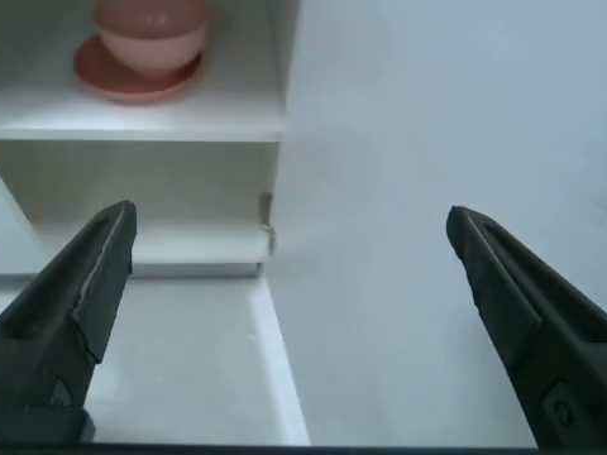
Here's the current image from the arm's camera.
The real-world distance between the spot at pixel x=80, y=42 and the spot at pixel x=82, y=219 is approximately 29.8 cm.
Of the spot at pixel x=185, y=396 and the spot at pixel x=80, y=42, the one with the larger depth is the spot at pixel x=185, y=396.
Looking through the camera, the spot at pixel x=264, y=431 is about 65.7 cm away.
